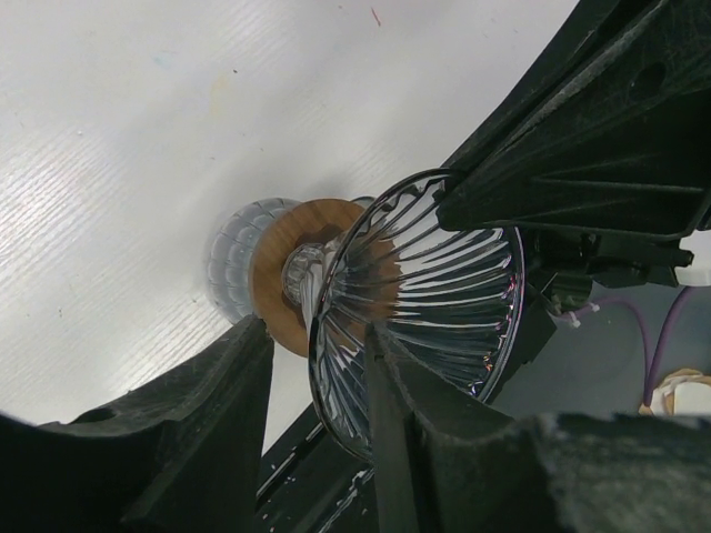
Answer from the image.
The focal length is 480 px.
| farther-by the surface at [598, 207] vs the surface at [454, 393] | 79 mm |
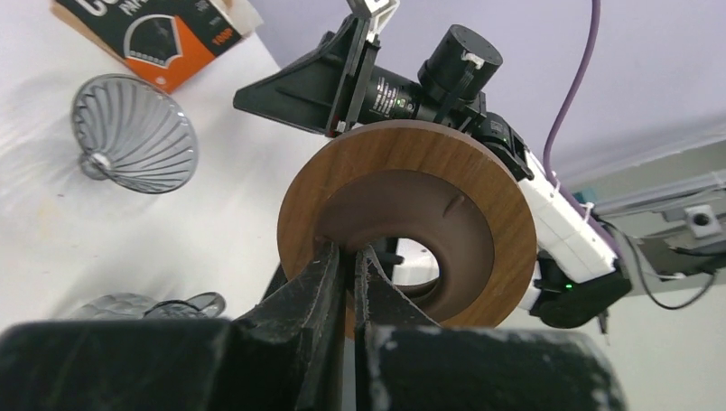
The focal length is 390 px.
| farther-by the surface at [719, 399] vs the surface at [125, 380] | 1697 mm |
